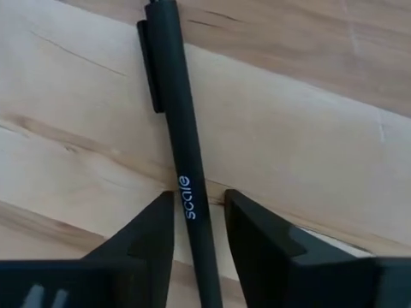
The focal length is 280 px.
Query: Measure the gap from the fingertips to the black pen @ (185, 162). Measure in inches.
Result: The fingertips are 0.8 inches from the black pen @ (185, 162).
